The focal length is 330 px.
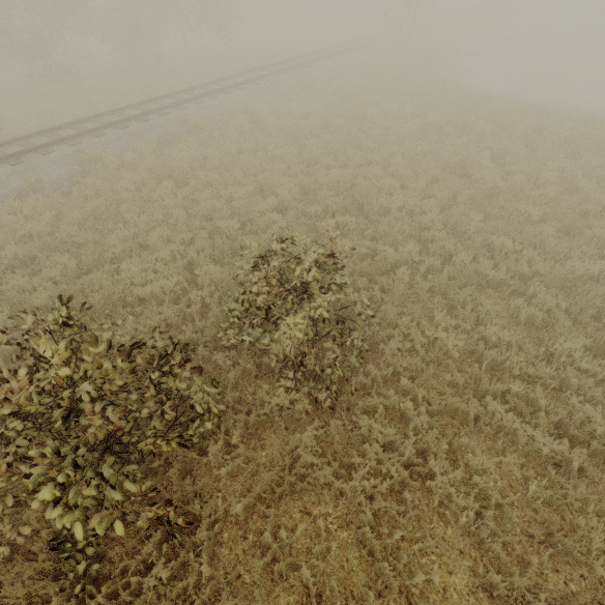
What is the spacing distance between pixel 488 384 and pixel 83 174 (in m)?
13.0

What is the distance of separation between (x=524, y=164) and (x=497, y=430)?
943 cm

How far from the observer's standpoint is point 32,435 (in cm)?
343

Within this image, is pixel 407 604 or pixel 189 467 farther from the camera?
pixel 189 467

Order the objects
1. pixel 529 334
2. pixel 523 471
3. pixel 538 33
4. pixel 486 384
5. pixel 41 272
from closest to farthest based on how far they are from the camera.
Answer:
pixel 523 471, pixel 486 384, pixel 529 334, pixel 41 272, pixel 538 33

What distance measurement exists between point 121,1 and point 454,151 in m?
23.8

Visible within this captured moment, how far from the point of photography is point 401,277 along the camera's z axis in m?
7.02

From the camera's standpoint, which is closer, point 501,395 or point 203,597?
point 203,597

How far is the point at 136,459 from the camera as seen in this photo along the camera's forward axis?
15.3 ft

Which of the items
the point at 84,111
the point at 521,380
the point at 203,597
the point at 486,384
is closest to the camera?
the point at 203,597

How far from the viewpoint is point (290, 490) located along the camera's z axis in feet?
14.5

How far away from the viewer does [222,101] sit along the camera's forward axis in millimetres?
15673

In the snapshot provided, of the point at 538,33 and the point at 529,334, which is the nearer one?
the point at 529,334

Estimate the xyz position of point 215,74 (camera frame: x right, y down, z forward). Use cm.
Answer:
(-532, -1407, 2007)

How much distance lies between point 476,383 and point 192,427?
4550 mm

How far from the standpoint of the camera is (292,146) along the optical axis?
11.5 meters

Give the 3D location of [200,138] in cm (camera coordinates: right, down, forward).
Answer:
(-398, -641, 1278)

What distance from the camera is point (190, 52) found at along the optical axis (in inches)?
1009

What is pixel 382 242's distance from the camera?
7.62m

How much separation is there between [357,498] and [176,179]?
1052cm

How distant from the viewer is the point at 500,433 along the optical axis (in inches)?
180

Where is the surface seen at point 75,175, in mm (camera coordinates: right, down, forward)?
(-7468, -4180, 10799)
